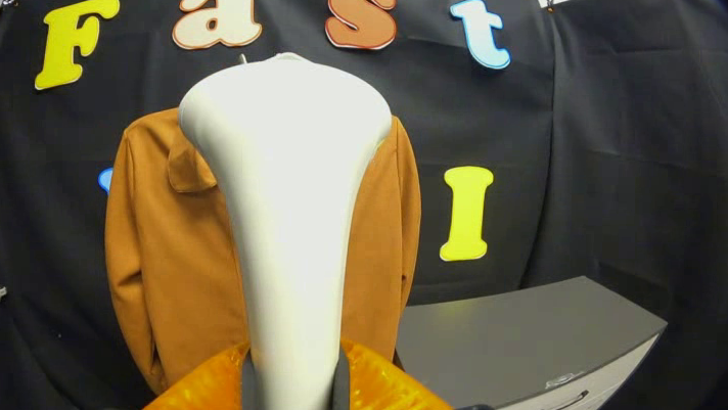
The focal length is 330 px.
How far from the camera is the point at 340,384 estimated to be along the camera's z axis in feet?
0.33

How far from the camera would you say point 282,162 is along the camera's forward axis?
10.7 cm

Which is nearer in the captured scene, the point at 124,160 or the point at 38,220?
the point at 124,160

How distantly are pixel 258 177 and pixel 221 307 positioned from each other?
0.36 m

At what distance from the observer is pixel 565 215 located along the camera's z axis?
0.98 m

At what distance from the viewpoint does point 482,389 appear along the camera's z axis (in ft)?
1.15

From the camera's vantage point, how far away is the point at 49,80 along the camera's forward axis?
0.52m

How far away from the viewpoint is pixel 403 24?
780 mm

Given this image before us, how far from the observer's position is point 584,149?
912 mm

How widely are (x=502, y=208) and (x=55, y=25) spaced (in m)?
1.48

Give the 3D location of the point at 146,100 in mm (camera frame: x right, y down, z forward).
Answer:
(-498, -286, 629)

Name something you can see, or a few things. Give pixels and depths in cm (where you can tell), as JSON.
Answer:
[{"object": "black cloth wall", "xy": [619, 124]}, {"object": "drawer handle", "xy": [562, 404]}, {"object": "grey cabinet", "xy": [516, 338], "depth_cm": 45.5}]

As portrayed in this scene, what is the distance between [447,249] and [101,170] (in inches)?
38.02

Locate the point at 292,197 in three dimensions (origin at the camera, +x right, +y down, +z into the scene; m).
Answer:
(-0.023, -0.003, 0.107)

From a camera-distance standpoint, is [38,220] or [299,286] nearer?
[299,286]

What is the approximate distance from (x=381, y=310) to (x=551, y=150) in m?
0.91

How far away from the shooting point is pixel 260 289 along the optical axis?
4.19 inches

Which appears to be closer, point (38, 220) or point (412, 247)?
point (412, 247)
